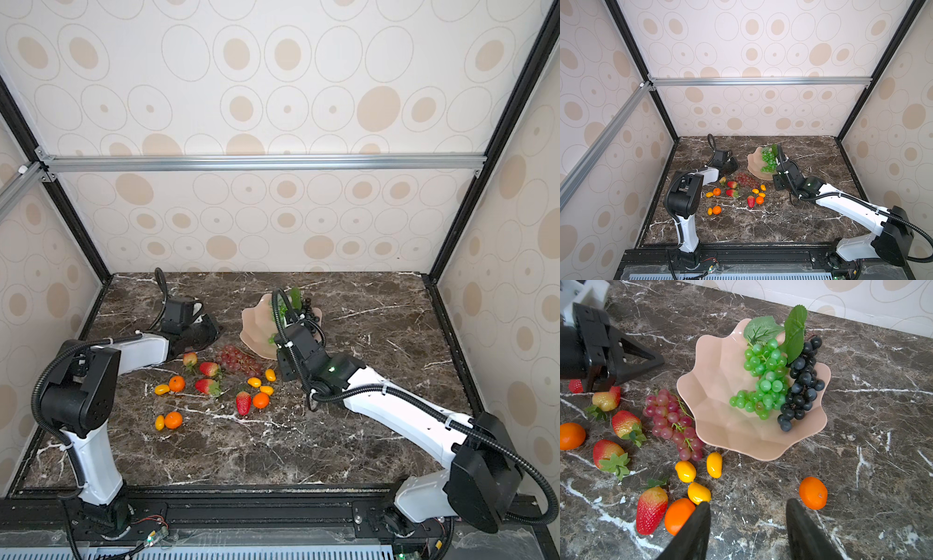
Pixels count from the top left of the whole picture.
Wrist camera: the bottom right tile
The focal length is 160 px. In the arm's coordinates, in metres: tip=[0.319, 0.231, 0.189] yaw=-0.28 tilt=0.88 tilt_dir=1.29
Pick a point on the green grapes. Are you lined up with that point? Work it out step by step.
Green grapes: at (765, 383)
Going straight down, the gripper lands at: (747, 498)
Gap right in the picture: about 0.030 m
Gap up in the picture: about 0.160 m
Picture right, in the arm's axes = (cos(yaw), sin(yaw)) = (cos(-0.28), sin(-0.28)) = (0.961, -0.276)
Picture up, in the arm's axes = (-sin(yaw), cos(yaw)) = (0.276, 0.961)
Move = gap right * picture right + gap up * picture up = 0.030 * (0.961, -0.276) + 0.160 * (0.276, 0.961) = (0.073, 0.145) m
Target = tip + move = (0.319, 0.231) + (0.073, 0.145) = (0.392, 0.376) m
Length of the move = sqrt(0.073^2 + 0.145^2) = 0.162 m
Lined up (within 0.02 m)? 0.162 >= 0.02, so no
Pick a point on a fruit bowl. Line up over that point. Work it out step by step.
Fruit bowl: at (719, 377)
Going straight down, the gripper lands at: (747, 498)
Gap right in the picture: about -0.055 m
Gap up in the picture: about 0.205 m
Picture right, in the arm's axes = (cos(yaw), sin(yaw)) = (cos(-0.28), sin(-0.28)) = (0.961, -0.276)
Picture up, in the arm's axes = (-sin(yaw), cos(yaw)) = (0.276, 0.961)
Move = gap right * picture right + gap up * picture up = -0.055 * (0.961, -0.276) + 0.205 * (0.276, 0.961) = (0.004, 0.212) m
Target = tip + move = (0.319, 0.231) + (0.004, 0.212) = (0.323, 0.443) m
Length of the move = sqrt(0.004^2 + 0.212^2) = 0.212 m
Lined up already (within 0.02 m)? 0.212 >= 0.02, so no
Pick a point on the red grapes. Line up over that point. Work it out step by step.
Red grapes: at (672, 420)
Going straight down, the gripper lands at: (747, 498)
Gap right in the picture: about -0.125 m
Gap up in the picture: about 0.114 m
Picture right, in the arm's axes = (cos(yaw), sin(yaw)) = (cos(-0.28), sin(-0.28)) = (0.961, -0.276)
Picture up, in the arm's axes = (-sin(yaw), cos(yaw)) = (0.276, 0.961)
Move = gap right * picture right + gap up * picture up = -0.125 * (0.961, -0.276) + 0.114 * (0.276, 0.961) = (-0.089, 0.144) m
Target = tip + move = (0.319, 0.231) + (-0.089, 0.144) = (0.230, 0.375) m
Length of the move = sqrt((-0.089)^2 + 0.144^2) = 0.169 m
Lined up already (within 0.02 m)? 0.169 >= 0.02, so no
